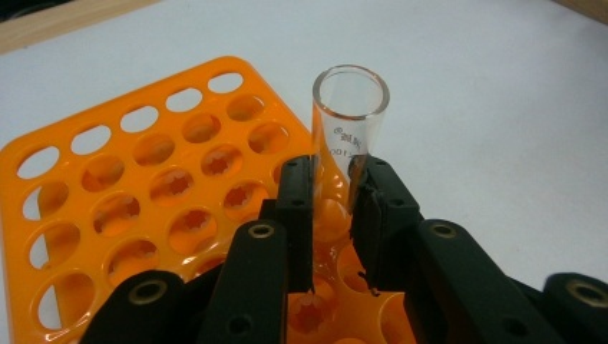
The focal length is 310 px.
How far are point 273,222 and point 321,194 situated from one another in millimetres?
17

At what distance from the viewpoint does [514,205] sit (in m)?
0.17

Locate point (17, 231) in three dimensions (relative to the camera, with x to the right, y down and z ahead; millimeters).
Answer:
(-108, 22, 116)

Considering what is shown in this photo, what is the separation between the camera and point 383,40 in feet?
0.83

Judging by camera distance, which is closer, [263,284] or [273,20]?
[263,284]

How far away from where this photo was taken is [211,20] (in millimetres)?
273

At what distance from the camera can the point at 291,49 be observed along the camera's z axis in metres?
0.25

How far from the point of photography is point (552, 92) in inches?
8.62

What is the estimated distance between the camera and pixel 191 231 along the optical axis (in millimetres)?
119

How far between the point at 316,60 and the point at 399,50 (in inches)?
2.65

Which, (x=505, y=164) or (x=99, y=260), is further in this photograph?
(x=505, y=164)

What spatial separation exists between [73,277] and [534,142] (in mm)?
248

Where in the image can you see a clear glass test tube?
[346,154]

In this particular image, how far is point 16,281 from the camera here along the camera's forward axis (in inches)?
4.18

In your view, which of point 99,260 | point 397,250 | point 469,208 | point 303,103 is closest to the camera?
point 397,250

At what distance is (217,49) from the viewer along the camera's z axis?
0.823ft

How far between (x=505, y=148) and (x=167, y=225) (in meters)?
0.20

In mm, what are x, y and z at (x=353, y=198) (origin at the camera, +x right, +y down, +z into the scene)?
(14, 7, 86)
